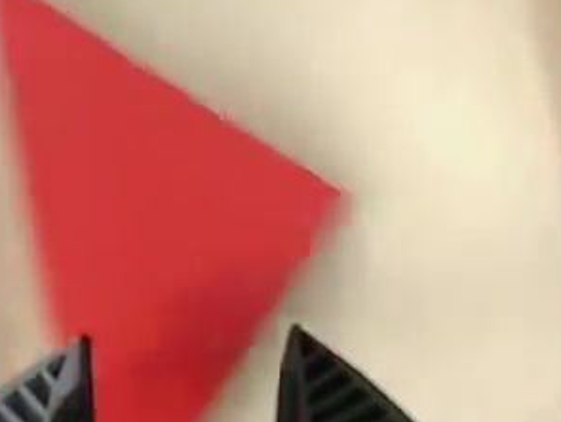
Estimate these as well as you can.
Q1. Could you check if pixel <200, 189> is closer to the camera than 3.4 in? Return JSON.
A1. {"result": false}

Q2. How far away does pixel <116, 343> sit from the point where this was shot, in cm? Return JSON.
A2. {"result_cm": 13.7}

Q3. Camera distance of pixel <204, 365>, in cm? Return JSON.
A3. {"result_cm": 13.9}

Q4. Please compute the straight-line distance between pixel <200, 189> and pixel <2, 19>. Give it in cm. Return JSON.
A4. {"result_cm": 4.1}

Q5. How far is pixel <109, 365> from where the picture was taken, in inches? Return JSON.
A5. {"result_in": 5.4}

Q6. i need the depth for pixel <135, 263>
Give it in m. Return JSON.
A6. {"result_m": 0.137}

